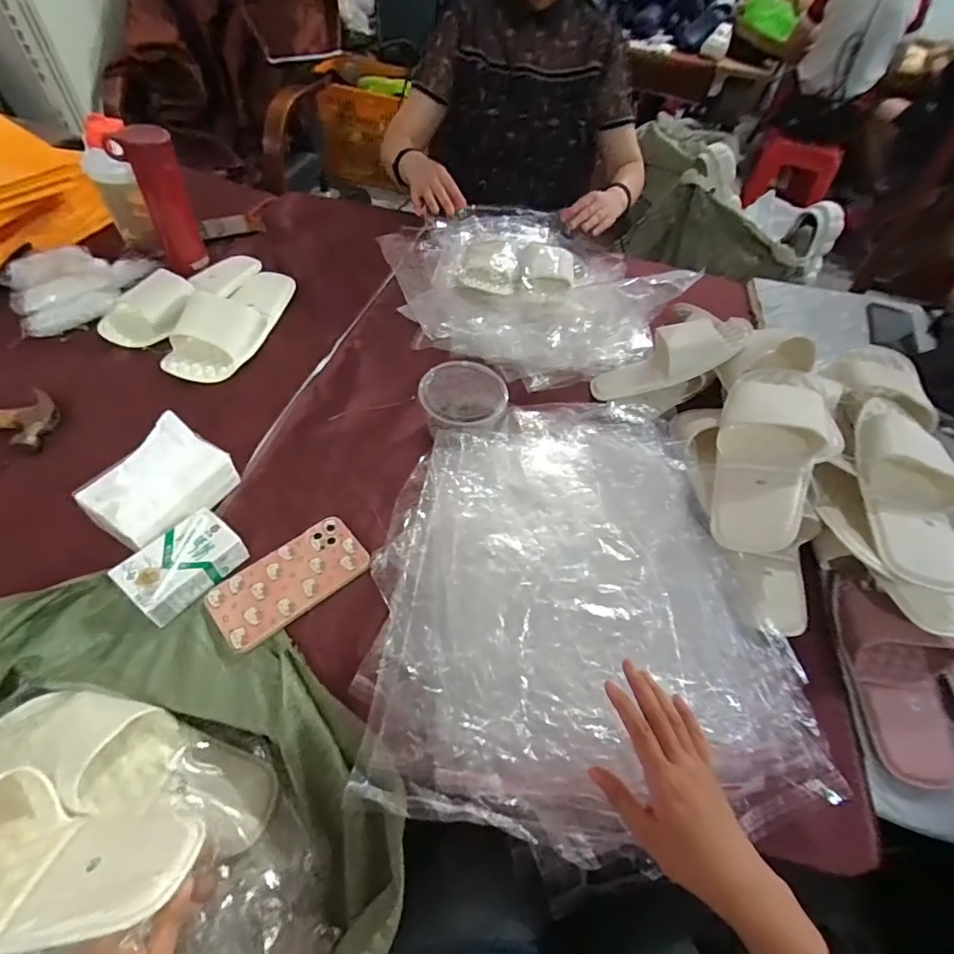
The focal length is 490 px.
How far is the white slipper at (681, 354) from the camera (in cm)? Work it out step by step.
Opposite edges: (590, 382), (752, 328)
Actual span across the line of sight ≈ 25.2 cm
Span in pixels = sqrt((752 - 590)^2 + (382 - 328)^2) = 171 px
Depth = focal length * actual span / span in pixels = 490 * 25.2 / 171 = 72.2 cm
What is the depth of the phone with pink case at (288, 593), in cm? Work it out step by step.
Opposite edges: (217, 629), (355, 537)
Actual span across the line of sight ≈ 18.4 cm
Span in pixels = sqrt((355 - 217)^2 + (629 - 537)^2) = 166 px
Depth = focal length * actual span / span in pixels = 490 * 18.4 / 166 = 54.3 cm
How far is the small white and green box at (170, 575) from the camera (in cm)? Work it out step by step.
Opposite edges: (132, 602), (229, 526)
Actual span across the line of sight ≈ 13.2 cm
Span in pixels = sqrt((229 - 132)^2 + (602 - 526)^2) = 123 px
Depth = focal length * actual span / span in pixels = 490 * 13.2 / 123 = 52.6 cm
